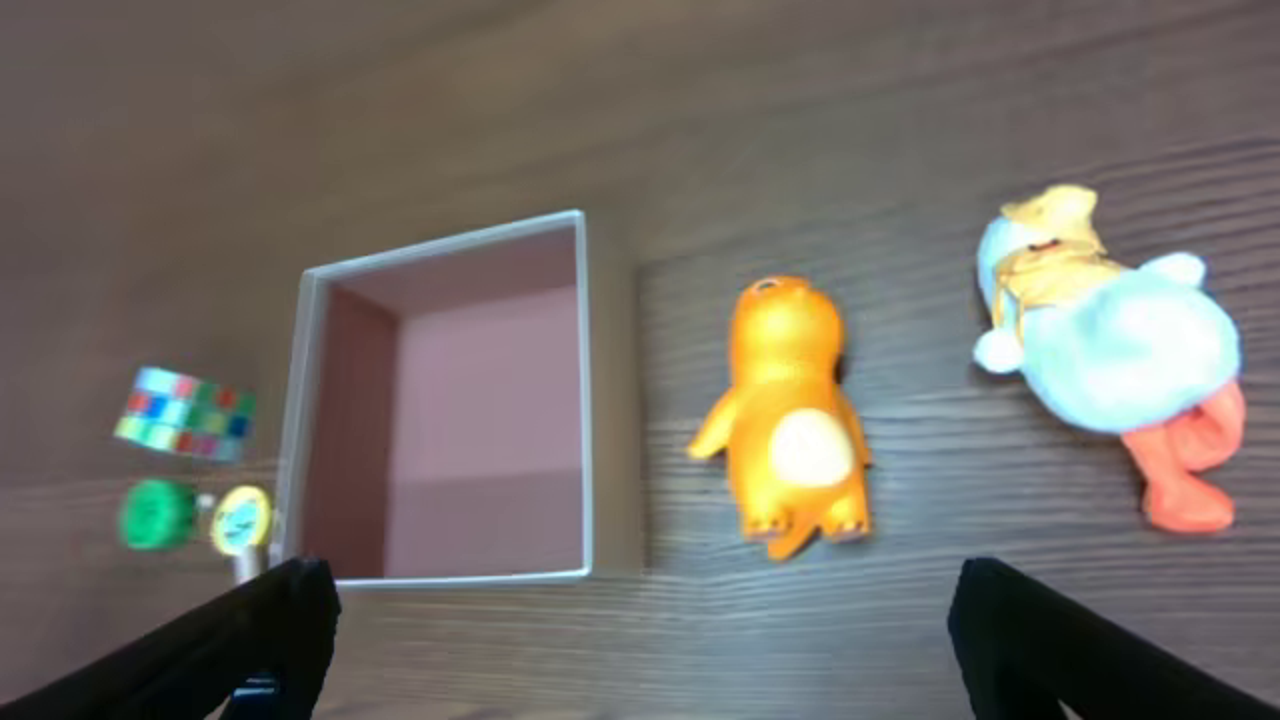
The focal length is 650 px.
Does nudging the yellow toy seen at 785,423 toward the right edge of the picture mean closing in on the white plush seen at 1127,359 sideways?
yes
If you stuck a marker halfway between the white plush seen at 1127,359 and the yellow toy seen at 785,423, which side of the marker would the white plush seen at 1127,359 be on, right or left?
right
